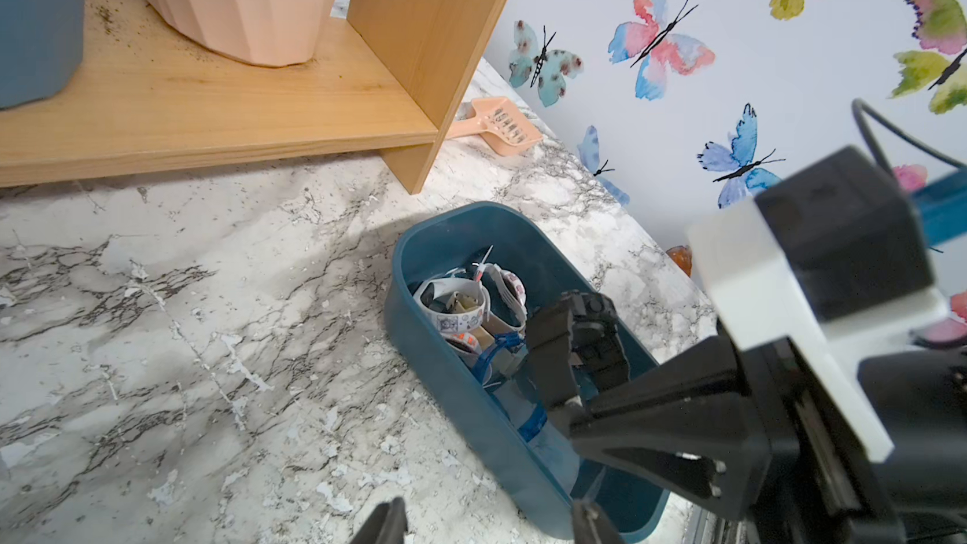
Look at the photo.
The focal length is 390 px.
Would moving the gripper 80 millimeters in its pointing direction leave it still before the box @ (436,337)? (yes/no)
yes
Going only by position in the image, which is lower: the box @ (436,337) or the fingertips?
The fingertips are lower in the image.
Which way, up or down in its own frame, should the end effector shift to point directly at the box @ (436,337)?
Go down.
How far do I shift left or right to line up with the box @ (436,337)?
Roughly 29 millimeters to the left.
